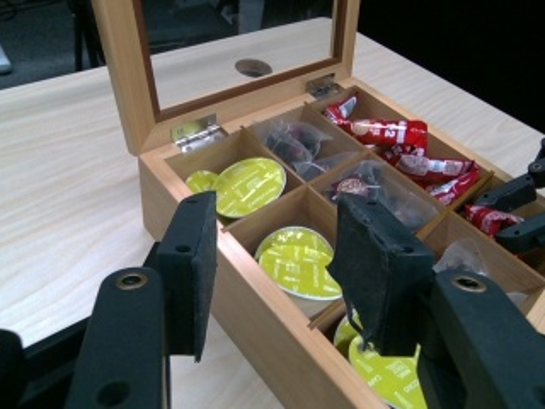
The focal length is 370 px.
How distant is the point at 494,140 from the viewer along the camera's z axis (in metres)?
0.472

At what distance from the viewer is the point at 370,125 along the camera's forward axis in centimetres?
28.8

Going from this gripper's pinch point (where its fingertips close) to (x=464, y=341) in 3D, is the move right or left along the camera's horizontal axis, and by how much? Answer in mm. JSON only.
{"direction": "right", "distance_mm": 29}

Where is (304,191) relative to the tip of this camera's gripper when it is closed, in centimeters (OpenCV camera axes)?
(1.9, -1.6, 13.0)

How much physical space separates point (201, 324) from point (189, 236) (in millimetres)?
19

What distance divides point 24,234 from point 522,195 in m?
0.356

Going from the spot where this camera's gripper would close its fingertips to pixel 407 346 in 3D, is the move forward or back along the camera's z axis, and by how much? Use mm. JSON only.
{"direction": "back", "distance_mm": 30}

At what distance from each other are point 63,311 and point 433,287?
23.5cm

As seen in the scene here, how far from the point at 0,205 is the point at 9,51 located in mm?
1618

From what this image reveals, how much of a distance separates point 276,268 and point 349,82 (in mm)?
219

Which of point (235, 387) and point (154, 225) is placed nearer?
point (235, 387)

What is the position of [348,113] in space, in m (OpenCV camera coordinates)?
(0.067, -0.082, 0.337)

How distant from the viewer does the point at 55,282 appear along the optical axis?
0.798 feet

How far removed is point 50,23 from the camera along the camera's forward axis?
167.7 cm

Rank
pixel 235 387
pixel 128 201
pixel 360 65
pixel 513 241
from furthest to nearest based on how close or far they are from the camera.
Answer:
pixel 360 65, pixel 128 201, pixel 513 241, pixel 235 387

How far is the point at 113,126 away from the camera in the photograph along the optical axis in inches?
14.14

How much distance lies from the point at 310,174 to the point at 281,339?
0.393 ft

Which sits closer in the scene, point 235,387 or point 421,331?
point 421,331

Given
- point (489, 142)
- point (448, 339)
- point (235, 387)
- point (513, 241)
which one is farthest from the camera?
point (489, 142)

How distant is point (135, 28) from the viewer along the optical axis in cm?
20.1

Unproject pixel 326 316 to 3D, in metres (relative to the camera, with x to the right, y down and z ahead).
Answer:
(0.027, 0.056, 0.189)

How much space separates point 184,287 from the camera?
0.074 metres

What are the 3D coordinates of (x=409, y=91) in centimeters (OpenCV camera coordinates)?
(18.7, -15.5, 51.9)

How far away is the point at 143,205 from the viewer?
10.51 inches

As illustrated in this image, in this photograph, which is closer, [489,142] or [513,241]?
[513,241]

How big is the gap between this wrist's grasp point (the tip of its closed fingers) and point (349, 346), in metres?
0.107

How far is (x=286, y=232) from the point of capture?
9.35 inches
